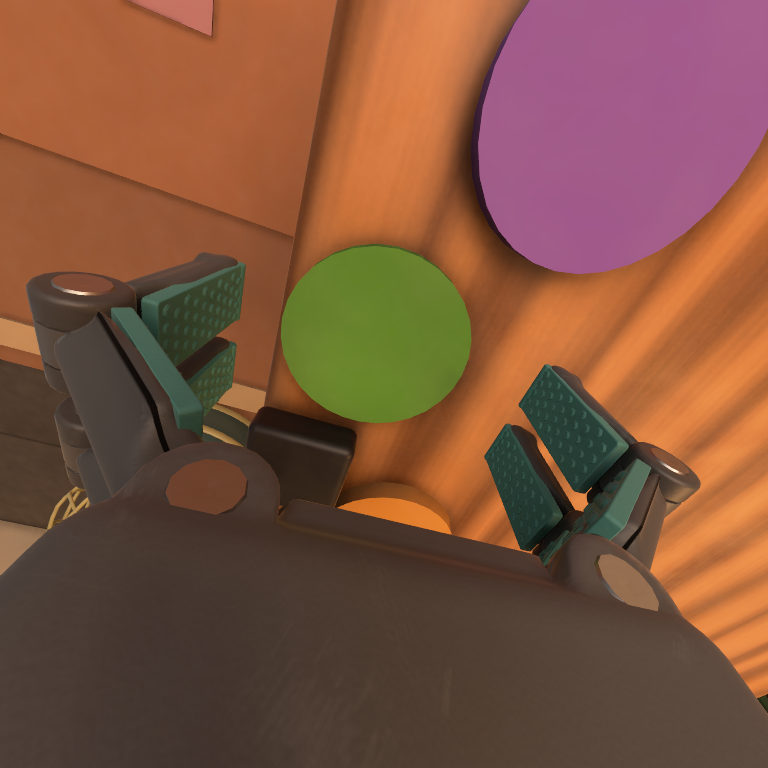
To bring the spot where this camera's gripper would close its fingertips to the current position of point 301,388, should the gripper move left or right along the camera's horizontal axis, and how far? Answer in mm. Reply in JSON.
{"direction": "left", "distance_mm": 43}

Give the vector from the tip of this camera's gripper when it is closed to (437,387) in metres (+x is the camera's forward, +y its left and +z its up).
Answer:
(0.030, -0.026, -0.005)

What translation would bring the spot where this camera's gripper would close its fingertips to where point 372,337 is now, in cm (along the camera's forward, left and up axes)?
(1.8, 0.5, 1.7)

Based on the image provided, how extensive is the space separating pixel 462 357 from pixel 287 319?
0.263 feet

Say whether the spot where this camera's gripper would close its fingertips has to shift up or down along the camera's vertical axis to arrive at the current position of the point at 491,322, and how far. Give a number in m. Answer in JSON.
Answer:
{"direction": "up", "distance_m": 0.024}

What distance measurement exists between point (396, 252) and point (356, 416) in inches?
3.22

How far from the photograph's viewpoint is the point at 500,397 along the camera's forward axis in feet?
0.557

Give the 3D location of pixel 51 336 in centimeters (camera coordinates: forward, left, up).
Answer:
(6.1, 6.2, 0.9)

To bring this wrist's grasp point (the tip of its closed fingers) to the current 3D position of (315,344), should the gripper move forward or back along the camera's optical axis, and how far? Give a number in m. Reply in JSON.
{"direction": "forward", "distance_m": 0.020}

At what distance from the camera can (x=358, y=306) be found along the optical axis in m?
0.140

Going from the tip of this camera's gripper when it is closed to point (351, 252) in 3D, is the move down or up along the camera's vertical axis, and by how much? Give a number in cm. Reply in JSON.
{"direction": "up", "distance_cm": 4.8}

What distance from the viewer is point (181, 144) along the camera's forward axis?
76.7cm

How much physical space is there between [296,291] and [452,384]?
0.271 feet

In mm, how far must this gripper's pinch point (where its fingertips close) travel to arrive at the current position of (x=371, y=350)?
25

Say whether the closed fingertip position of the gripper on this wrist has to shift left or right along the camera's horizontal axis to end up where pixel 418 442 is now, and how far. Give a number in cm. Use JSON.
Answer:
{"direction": "right", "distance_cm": 2.0}

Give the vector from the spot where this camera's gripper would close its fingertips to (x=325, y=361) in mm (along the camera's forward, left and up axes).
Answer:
(24, 27, 7)

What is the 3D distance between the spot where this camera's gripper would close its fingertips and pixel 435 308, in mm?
37

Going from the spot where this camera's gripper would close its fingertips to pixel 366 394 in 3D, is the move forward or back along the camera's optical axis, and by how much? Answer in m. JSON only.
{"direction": "forward", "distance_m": 0.033}

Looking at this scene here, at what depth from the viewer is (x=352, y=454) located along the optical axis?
0.167 metres

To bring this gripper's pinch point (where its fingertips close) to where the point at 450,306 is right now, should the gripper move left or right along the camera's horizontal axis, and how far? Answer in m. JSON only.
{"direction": "right", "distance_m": 0.028}
